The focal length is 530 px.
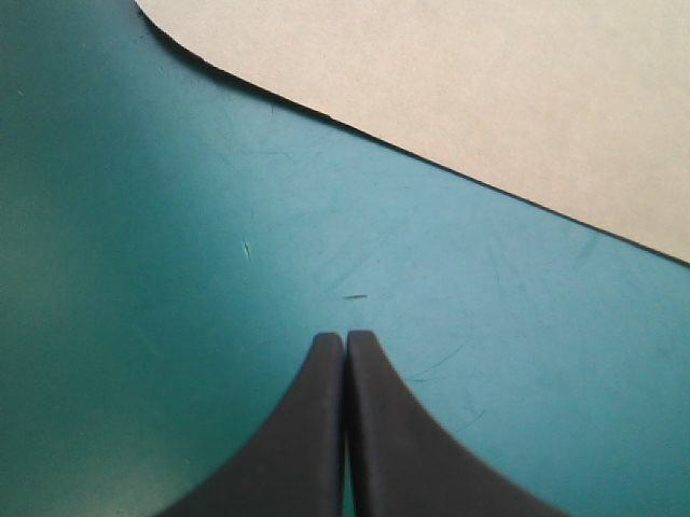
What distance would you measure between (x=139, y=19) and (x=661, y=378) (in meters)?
0.284

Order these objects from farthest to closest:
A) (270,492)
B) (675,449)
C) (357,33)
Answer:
(357,33) > (675,449) > (270,492)

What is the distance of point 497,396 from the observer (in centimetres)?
20.6

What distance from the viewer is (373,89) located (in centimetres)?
25.1

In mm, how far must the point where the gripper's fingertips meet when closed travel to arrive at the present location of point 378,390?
31

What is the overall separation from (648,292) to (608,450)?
64 millimetres

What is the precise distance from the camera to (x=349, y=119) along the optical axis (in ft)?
0.811

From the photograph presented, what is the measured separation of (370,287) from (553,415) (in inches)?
3.33

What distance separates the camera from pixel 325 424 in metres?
0.080

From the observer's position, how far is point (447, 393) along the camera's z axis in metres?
0.207

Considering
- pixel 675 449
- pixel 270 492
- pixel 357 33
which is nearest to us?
pixel 270 492

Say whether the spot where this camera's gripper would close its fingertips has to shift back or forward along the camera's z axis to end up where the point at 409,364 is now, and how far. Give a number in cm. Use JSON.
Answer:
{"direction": "forward", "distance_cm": 9.1}

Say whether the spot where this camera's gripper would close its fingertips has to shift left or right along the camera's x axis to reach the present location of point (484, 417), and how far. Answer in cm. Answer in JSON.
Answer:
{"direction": "right", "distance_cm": 5.3}

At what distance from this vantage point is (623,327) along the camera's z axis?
0.213 metres

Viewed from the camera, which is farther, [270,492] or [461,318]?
[461,318]

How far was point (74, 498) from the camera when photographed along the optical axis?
20.0 centimetres

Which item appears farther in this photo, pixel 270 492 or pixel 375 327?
pixel 375 327

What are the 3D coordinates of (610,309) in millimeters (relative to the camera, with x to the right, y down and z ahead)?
(108, 31, 215)

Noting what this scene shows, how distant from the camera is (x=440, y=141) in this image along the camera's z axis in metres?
0.242

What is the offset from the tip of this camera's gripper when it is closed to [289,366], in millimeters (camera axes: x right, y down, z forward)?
(-22, 22, 93)

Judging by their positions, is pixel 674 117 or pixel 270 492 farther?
pixel 674 117

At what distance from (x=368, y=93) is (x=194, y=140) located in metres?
0.084

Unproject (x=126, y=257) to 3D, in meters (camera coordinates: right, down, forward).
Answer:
(-0.092, 0.011, 0.230)

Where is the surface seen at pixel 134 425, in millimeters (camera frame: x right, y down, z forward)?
(-80, 75, 208)

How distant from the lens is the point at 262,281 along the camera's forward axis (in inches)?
8.84

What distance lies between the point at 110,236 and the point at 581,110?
0.712ft

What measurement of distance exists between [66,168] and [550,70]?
0.745 feet
